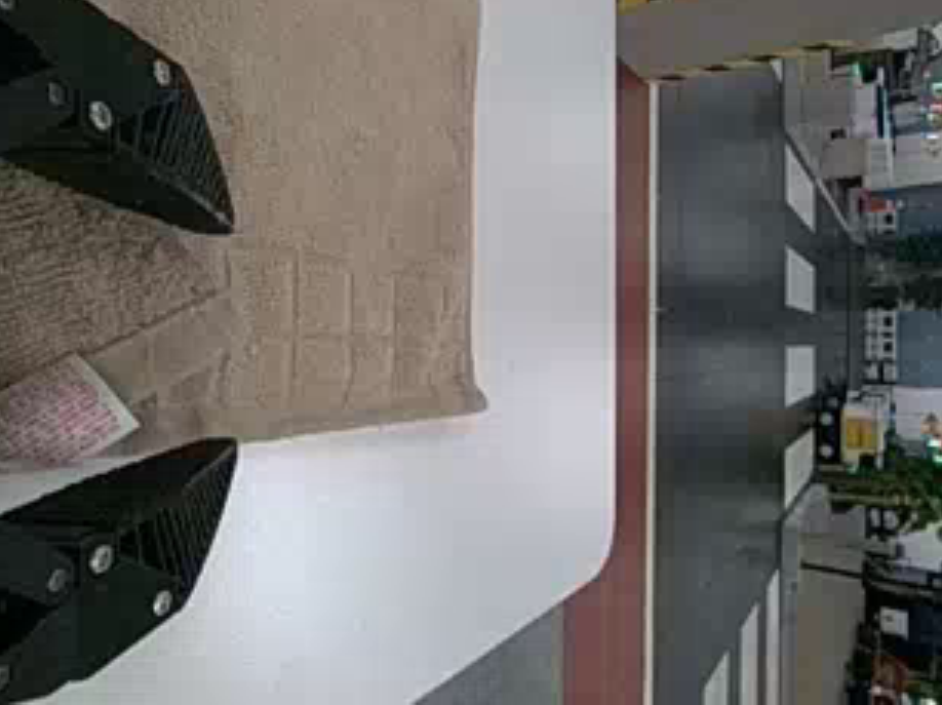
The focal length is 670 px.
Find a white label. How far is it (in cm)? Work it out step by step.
Position in the image: (50, 417)
Endpoints: (22, 383), (66, 467)
Span in pixels = sqrt((66 - 22)^2 + (467 - 383)^2) = 95 px
Actual span: about 2.7 cm
Distance = focal length * actual span / span in pixels = 670 * 2.7 / 95 = 19.0 cm
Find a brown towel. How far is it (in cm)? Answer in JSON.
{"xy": [337, 167], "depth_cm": 27.6}
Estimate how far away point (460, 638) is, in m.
0.355
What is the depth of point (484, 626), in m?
0.375
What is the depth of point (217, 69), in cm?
23.0
